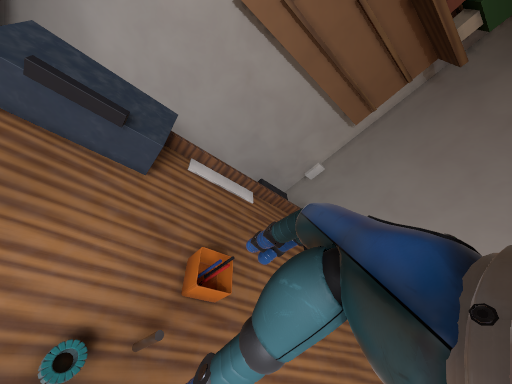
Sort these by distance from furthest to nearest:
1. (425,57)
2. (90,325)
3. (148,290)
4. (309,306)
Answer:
(425,57), (148,290), (90,325), (309,306)

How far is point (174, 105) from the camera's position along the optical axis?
1.876m

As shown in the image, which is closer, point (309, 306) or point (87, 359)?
point (309, 306)

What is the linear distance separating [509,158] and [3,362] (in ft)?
6.974

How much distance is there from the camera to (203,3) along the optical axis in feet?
4.625

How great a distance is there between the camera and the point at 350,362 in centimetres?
98.9

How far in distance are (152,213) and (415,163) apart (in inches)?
71.02

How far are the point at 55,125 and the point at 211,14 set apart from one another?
1.318 metres

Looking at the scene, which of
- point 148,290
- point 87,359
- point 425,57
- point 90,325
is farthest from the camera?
point 425,57

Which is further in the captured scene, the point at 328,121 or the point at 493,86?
the point at 328,121

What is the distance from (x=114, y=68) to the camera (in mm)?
1653

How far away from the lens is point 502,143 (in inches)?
49.21

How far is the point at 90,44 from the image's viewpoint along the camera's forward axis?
1.538 m

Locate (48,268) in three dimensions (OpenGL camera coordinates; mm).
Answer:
(-489, -180, -498)

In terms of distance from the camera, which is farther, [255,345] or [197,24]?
[197,24]

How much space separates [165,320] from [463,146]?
76.07 inches

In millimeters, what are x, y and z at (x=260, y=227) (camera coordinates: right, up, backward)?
(24, -189, -1125)

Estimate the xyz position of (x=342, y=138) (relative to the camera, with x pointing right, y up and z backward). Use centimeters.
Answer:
(89.9, 55.6, -219.5)

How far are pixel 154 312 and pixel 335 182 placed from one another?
75.82 inches

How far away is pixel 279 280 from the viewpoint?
85 millimetres

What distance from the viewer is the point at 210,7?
4.676 ft

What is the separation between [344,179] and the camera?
205.0 cm

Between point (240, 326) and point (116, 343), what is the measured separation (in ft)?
1.232
